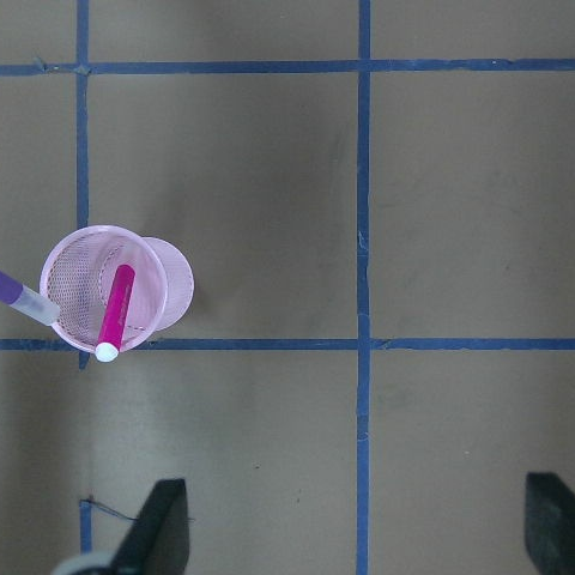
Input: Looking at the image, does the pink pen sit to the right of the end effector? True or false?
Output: False
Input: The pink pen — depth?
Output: 382 millimeters
